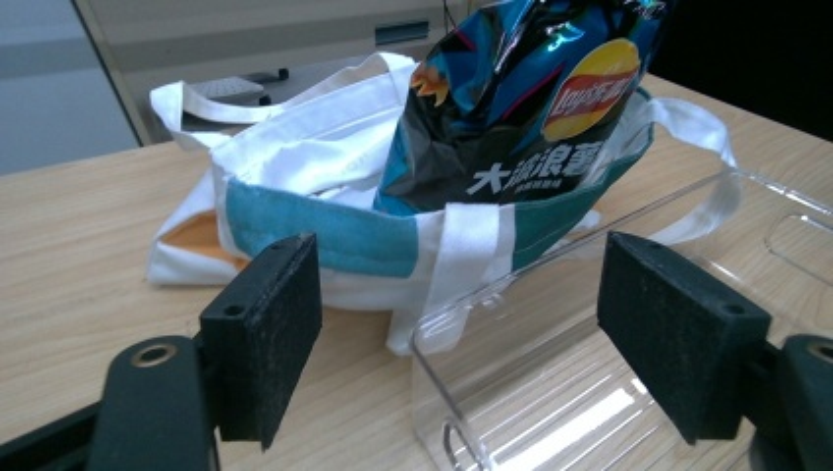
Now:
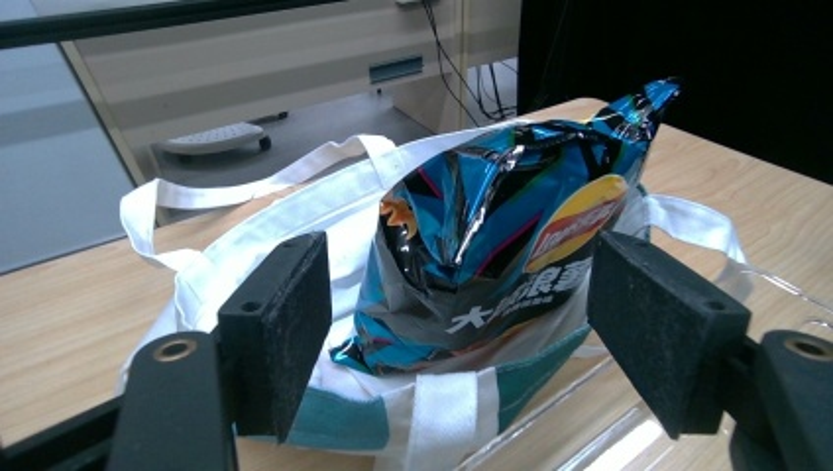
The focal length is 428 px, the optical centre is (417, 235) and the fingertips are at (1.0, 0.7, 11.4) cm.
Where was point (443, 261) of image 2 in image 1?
[473, 108]
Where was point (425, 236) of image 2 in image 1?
[456, 94]
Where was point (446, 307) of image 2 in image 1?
[470, 152]
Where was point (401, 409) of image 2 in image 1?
[431, 232]
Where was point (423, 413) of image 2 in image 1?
[450, 235]
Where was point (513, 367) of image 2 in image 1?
[530, 207]
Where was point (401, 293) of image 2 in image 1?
[427, 156]
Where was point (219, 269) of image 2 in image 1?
[246, 156]
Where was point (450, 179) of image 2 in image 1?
[487, 27]
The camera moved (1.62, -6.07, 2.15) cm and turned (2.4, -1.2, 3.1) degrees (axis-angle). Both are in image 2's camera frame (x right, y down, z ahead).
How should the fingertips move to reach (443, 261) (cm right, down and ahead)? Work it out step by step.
Match in image 1: (473, 108)
Lens distortion: small
Without the rotation = (473, 108) rotated by (-2.4, 1.2, -3.1) degrees = (475, 124)
Shift in y = 124 - 261 = -137 px
Pixels from centre = 124 - 235 = -111 px
Depth = (focal length * move down - pixels from centre * move ahead) / shift = (428 * (-6.07) - (-111) * 2.15) / (-137) = (-2597.96 - (-238.65)) / (-137) = -2359.31 / (-137) = 17.2 cm
Right of the camera = (x - centre x) * depth / focal length = (443 - 417) * 17.2 / 428 = 1.0 cm
Down from the camera = (y - centre y) * depth / focal length = (261 - 235) * 17.2 / 428 = 1.0 cm
From the fingertips = (right, down, depth) - fingertips = (1.0, 1.0, 17.2) - (1.0, 0.7, 11.4) = (0.0, 0.3, 5.8) cm
Between the fingers? no
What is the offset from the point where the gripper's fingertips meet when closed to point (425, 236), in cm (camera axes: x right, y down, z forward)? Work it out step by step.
Match in image 1: (456, 94)
Lens distortion: small
Without the rotation = (456, 94) rotated by (-2.4, 1.2, -3.1) degrees = (457, 111)
Shift in y = 111 - 236 = -125 px
Pixels from centre = 111 - 235 = -124 px
Depth = (focal length * move down - pixels from centre * move ahead) / shift = (428 * (-6.07) - (-124) * 2.15) / (-125) = (-2597.96 - (-266.6)) / (-125) = -2331.36 / (-125) = 18.7 cm
Right of the camera = (x - centre x) * depth / focal length = (425 - 417) * 18.7 / 428 = 0.3 cm
Down from the camera = (y - centre y) * depth / focal length = (236 - 235) * 18.7 / 428 = 0.0 cm
From the fingertips = (right, down, depth) - fingertips = (0.3, 0.0, 18.7) - (1.0, 0.7, 11.4) = (-0.7, -0.7, 7.3) cm
Between the fingers? no
